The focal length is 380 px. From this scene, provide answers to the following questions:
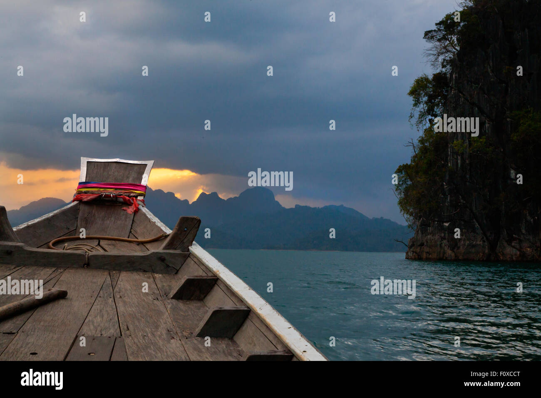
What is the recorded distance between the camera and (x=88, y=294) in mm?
2990

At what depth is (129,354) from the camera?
2055 millimetres

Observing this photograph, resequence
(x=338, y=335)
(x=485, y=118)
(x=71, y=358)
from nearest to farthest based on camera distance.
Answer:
(x=71, y=358)
(x=338, y=335)
(x=485, y=118)

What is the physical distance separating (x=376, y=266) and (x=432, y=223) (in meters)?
8.67

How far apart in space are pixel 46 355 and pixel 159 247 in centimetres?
294

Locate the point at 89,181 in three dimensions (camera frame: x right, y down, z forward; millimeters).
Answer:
(-3349, -320, 7004)

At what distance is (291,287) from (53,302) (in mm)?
16233

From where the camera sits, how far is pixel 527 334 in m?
8.23

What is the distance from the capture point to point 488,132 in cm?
3253

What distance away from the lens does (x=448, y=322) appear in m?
9.59

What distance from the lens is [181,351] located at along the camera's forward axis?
217 cm

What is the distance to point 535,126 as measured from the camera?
94.9 ft

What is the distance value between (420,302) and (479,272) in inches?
502

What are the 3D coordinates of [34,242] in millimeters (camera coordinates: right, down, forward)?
(-3093, 570, 4953)

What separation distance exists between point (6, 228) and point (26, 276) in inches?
29.1

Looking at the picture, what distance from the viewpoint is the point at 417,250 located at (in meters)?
37.5

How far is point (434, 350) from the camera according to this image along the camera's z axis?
7.07 meters

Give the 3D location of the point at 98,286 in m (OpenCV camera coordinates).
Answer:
(-1.46, 0.74, 3.21)

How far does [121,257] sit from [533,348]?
7699mm

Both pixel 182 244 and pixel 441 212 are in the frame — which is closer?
pixel 182 244

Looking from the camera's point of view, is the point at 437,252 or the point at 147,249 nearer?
the point at 147,249

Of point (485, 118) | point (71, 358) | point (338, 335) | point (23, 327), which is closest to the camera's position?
point (71, 358)
